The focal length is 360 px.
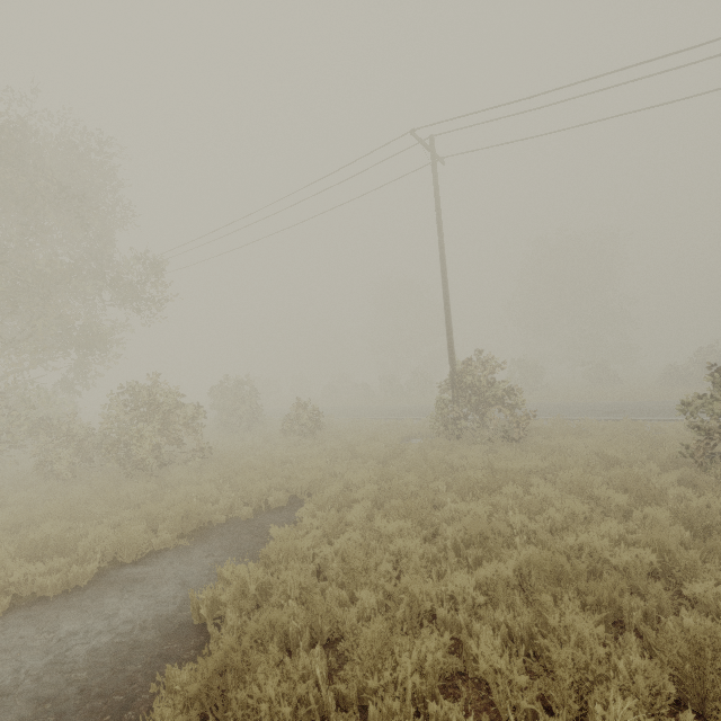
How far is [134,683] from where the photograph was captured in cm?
408

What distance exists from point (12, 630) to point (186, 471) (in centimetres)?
594

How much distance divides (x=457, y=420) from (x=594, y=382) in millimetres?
27865

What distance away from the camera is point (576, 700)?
10.6 feet

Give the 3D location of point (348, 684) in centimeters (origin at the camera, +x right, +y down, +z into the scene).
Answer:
(-12, 317, 353)

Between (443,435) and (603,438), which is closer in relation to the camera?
(603,438)

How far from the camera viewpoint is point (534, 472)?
32.0 ft

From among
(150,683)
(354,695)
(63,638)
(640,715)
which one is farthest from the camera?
(63,638)

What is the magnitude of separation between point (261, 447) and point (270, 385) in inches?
1301

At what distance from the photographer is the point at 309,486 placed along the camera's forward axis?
992 centimetres

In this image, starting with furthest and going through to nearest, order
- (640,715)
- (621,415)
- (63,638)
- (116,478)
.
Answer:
(621,415)
(116,478)
(63,638)
(640,715)

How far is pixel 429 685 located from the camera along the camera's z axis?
3473 mm

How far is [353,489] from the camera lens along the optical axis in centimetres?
920

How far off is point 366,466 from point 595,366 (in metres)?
30.3

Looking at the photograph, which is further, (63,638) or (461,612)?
(63,638)

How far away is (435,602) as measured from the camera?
437 centimetres

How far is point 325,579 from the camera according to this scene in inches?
229

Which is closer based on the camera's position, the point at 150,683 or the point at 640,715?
the point at 640,715

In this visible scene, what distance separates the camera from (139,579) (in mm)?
6289

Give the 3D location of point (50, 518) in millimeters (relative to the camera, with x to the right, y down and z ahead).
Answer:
(-6655, 3394, 7730)
